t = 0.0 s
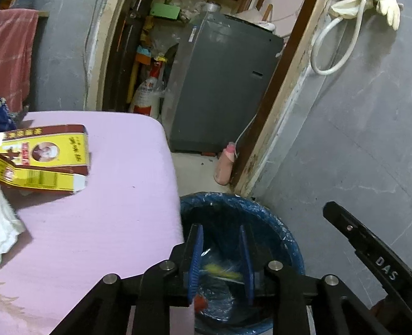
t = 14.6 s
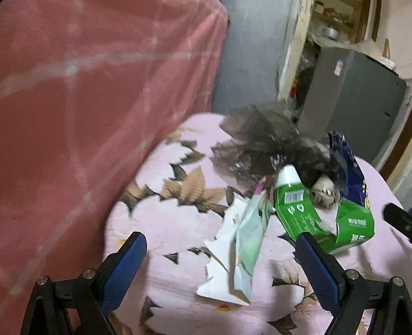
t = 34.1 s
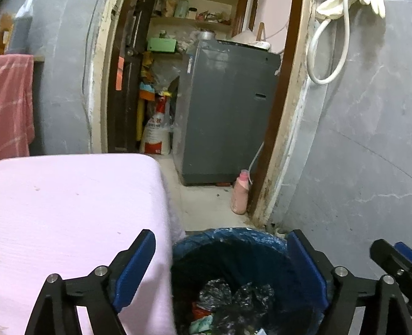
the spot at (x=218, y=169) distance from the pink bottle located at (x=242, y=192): 26 centimeters.
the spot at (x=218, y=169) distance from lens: 114 centimeters.
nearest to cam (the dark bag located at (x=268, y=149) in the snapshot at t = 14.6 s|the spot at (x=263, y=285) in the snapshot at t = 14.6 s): The spot at (x=263, y=285) in the snapshot at t = 14.6 s.
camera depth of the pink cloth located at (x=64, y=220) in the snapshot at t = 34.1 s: 16 centimeters.
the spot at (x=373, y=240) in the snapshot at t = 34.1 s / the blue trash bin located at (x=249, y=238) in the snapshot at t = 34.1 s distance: 43 centimeters.
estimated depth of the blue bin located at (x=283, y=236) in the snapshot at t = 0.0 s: 33 centimeters.
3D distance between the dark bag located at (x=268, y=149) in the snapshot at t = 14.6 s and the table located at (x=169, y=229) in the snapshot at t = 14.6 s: 13 centimeters.
